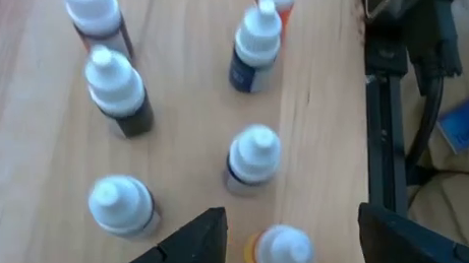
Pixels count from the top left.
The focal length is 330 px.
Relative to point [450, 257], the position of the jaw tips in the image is higher.
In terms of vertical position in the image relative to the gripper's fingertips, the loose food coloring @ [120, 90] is further up.
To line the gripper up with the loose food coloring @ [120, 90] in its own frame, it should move 2.1 inches left and 1.5 inches up.
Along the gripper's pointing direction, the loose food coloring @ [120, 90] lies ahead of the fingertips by 0.3 inches.
